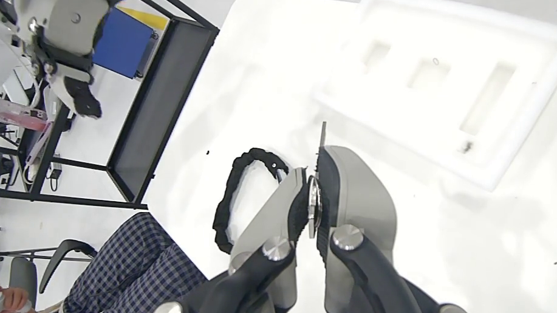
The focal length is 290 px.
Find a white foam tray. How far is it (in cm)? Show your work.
Pixel: (455, 82)
Endpoints: (405, 147), (479, 7)
Span in pixels = √((479 - 405)² + (147 - 7)²) = 158 px
Physical span ≈ 21.1 cm
Distance = focal length × physical span / span in pixels = 290 × 21.1 / 158 = 38.7 cm
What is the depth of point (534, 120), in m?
0.33
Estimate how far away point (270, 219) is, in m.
0.10
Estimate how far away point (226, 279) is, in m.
0.08
